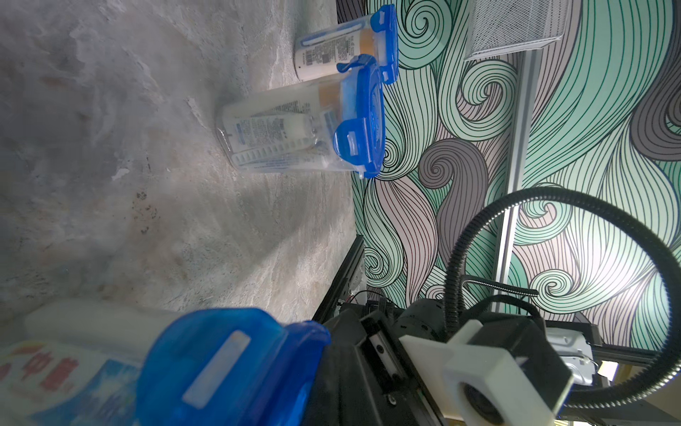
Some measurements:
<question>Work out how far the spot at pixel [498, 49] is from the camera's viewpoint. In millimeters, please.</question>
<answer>462</answer>
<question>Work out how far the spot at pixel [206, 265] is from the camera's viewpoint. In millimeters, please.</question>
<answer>205</answer>
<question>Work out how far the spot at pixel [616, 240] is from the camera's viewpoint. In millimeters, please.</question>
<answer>585</answer>
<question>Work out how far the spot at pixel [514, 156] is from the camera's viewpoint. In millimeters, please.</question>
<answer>580</answer>
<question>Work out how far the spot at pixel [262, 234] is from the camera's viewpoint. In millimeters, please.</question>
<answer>276</answer>
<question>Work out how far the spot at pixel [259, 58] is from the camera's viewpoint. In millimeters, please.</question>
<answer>263</answer>
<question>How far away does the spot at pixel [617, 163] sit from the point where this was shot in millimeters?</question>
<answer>537</answer>
